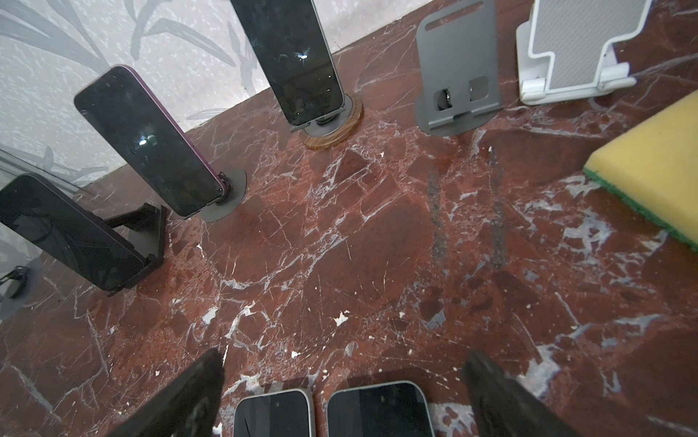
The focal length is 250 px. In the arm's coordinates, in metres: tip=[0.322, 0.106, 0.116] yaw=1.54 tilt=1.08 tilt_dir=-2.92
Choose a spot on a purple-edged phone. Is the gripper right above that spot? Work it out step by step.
Purple-edged phone: pixel (117, 103)
Going straight down, the gripper lands at: (400, 370)
Offset right in the picture ≈ -0.216 m
Offset up in the picture ≈ 0.217 m
Picture right, in the arm's axes = (cos(yaw), sin(yaw)) = (cos(1.54), sin(1.54)) = (0.031, 1.000)
Picture up, in the arm's axes = (-sin(yaw), cos(yaw)) = (-1.000, 0.031)
Move = offset right × picture right + offset up × picture up = -0.216 × (0.031, 1.000) + 0.217 × (-1.000, 0.031) = (-0.224, -0.209) m
Target = tip + move = (0.322, 0.106) + (-0.224, -0.209) = (0.098, -0.103) m
Distance to move = √((-0.224)² + (-0.209)²) = 0.306 m
Lined up (within 0.02 m)? 0.306 ≥ 0.02, so no
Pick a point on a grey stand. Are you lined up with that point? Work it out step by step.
Grey stand: pixel (456, 103)
Going straight down, the gripper lands at: (400, 370)
Offset right in the picture ≈ 0.087 m
Offset up in the picture ≈ 0.192 m
Picture right, in the arm's axes = (cos(yaw), sin(yaw)) = (cos(1.54), sin(1.54)) = (0.031, 1.000)
Picture up, in the arm's axes = (-sin(yaw), cos(yaw)) = (-1.000, 0.031)
Move = offset right × picture right + offset up × picture up = 0.087 × (0.031, 1.000) + 0.192 × (-1.000, 0.031) = (-0.189, 0.093) m
Target = tip + move = (0.322, 0.106) + (-0.189, 0.093) = (0.133, 0.199) m
Distance to move = √((-0.189)² + 0.093²) = 0.211 m
Lined up (within 0.02 m)? 0.211 ≥ 0.02, so no
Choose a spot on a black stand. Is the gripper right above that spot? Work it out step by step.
Black stand: pixel (144, 220)
Going straight down, the gripper lands at: (400, 370)
Offset right in the picture ≈ -0.383 m
Offset up in the picture ≈ 0.207 m
Picture right, in the arm's axes = (cos(yaw), sin(yaw)) = (cos(1.54), sin(1.54)) = (0.031, 1.000)
Picture up, in the arm's axes = (-sin(yaw), cos(yaw)) = (-1.000, 0.031)
Move = offset right × picture right + offset up × picture up = -0.383 × (0.031, 1.000) + 0.207 × (-1.000, 0.031) = (-0.219, -0.377) m
Target = tip + move = (0.322, 0.106) + (-0.219, -0.377) = (0.103, -0.271) m
Distance to move = √((-0.219)² + (-0.377)²) = 0.436 m
Lined up (within 0.02 m)? 0.436 ≥ 0.02, so no
